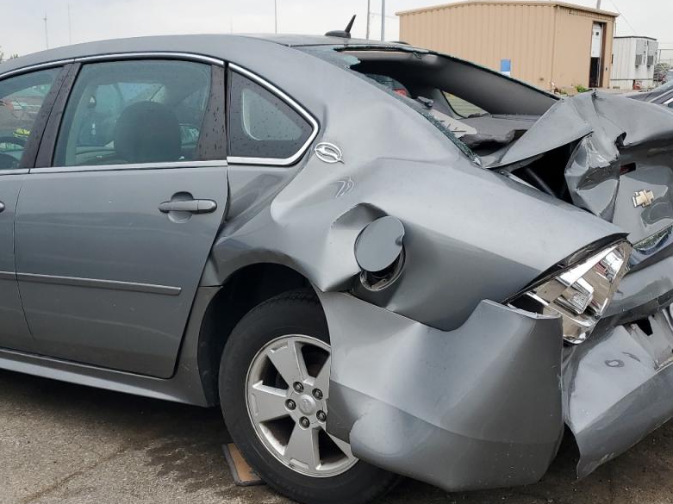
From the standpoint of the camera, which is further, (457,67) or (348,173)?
(457,67)

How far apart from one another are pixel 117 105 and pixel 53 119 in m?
0.33

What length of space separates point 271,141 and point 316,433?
1.02 meters

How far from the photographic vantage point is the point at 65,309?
372cm

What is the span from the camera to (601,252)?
275 cm

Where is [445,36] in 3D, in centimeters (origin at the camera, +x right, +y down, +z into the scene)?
(410, -813, 3640)

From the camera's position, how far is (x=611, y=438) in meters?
2.82

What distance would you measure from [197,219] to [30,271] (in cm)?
90

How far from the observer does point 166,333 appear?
3.46 meters

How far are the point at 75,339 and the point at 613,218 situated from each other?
2092mm

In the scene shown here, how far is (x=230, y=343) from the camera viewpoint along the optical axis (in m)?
3.27

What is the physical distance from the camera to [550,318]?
2.61 metres

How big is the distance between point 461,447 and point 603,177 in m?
1.01

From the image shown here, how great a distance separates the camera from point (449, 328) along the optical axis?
2.76 m

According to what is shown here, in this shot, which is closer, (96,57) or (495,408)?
(495,408)

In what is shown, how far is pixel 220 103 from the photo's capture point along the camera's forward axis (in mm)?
3480

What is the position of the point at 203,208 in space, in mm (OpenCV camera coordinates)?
(-470, -152, 3320)

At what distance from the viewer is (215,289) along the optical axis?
3.30m

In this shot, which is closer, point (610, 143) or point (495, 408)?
point (495, 408)

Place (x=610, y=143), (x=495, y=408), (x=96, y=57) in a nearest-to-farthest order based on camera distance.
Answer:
(x=495, y=408) < (x=610, y=143) < (x=96, y=57)

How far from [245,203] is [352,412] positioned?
2.78 ft

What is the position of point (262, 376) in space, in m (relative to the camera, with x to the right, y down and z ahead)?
(-0.26, 0.43, 3.24)

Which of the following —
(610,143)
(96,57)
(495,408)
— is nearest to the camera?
(495,408)
